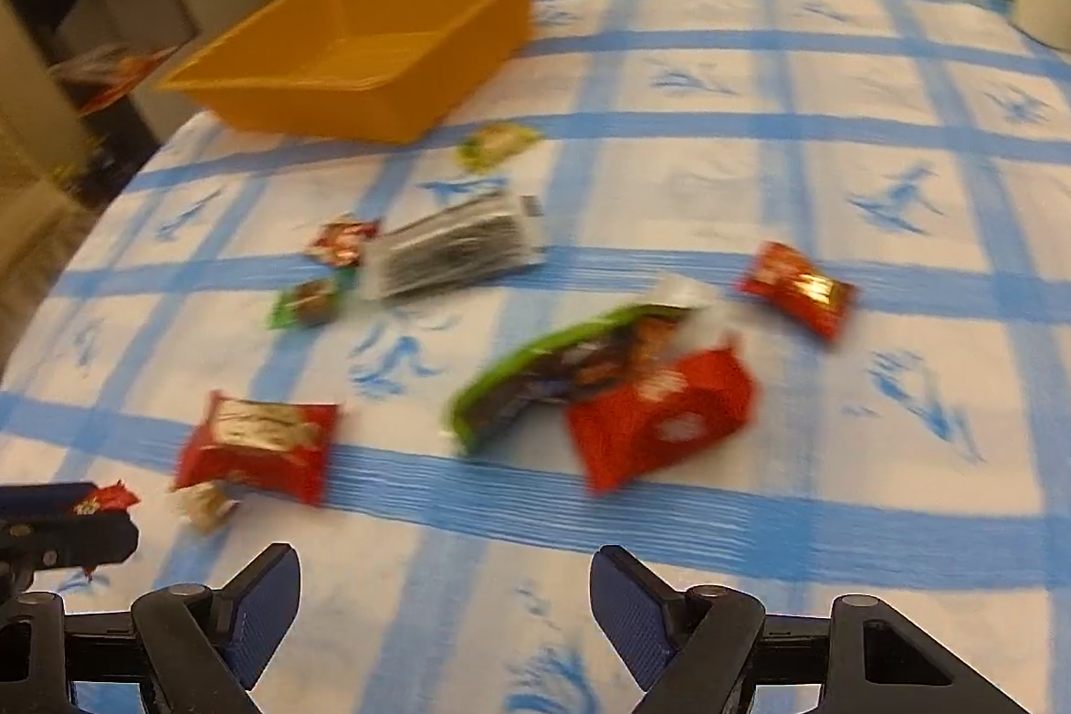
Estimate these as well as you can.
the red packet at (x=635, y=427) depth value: 208 mm
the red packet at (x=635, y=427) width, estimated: 30 mm
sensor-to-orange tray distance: 538 mm
